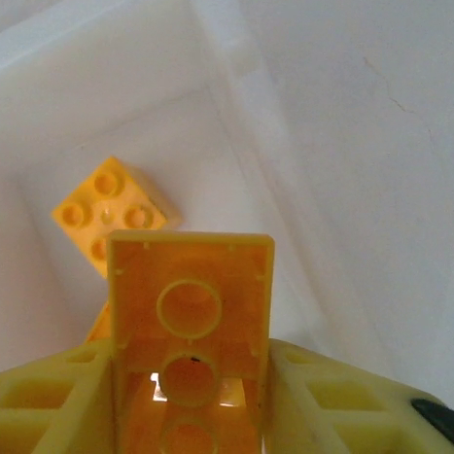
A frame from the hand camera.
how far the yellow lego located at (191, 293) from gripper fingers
23 mm
